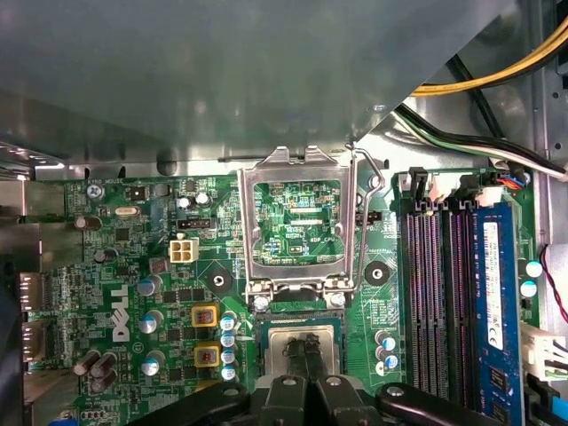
how far the point at (195, 367) from the point at (500, 323)
Report lengths in cm.
14
How far is the point at (143, 275) from me, looking through this camera in cm?
16
Please report the distance between the lens and the point at (256, 201). Report lengths in cm.
17
Give the 3D distance separating the point at (376, 233) and the point at (143, 275). Report lengths in cm.
11
